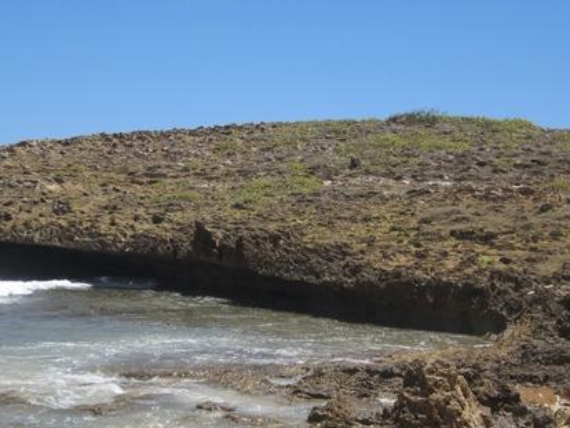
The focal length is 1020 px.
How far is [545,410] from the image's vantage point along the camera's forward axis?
10094 mm

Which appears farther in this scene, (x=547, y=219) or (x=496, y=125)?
(x=496, y=125)

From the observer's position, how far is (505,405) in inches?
408

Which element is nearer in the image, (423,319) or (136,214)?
(423,319)

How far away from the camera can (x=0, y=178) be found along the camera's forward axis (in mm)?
27018

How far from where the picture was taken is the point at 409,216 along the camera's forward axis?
21341mm

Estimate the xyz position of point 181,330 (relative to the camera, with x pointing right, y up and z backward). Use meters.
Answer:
(-1.63, -1.84, -16.01)

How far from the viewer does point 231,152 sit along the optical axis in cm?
3038

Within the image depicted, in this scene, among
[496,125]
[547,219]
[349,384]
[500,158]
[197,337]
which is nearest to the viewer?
[349,384]

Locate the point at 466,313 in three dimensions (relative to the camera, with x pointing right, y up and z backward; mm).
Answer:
(2949, -1613, -16560)

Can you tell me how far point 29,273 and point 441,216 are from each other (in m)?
10.0

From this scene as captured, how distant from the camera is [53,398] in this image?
1072 centimetres

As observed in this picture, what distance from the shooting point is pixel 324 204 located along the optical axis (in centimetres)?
2290

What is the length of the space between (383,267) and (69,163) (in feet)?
44.6

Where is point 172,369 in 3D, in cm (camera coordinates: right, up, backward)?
(-138, -191, -1252)

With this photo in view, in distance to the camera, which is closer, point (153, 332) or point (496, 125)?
point (153, 332)

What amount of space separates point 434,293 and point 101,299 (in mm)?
6784

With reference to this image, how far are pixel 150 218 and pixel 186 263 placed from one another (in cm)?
196

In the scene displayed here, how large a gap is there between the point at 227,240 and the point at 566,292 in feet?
24.3

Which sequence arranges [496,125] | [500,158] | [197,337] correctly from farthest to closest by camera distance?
[496,125]
[500,158]
[197,337]

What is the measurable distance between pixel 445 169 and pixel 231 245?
7.87 metres

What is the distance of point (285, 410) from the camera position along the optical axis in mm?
10541

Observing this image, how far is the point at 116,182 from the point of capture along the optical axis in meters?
26.6
